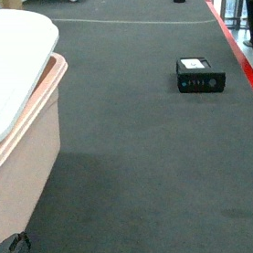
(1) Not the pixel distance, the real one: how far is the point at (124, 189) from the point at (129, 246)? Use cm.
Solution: approx. 10.5 centimetres
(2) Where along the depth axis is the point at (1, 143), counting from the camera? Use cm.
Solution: approx. 29.1 centimetres
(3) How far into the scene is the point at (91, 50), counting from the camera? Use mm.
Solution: approx. 1110 millimetres
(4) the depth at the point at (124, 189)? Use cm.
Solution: approx. 48.3 centimetres
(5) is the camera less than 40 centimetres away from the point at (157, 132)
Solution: no
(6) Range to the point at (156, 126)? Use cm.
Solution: approx. 65.6 centimetres
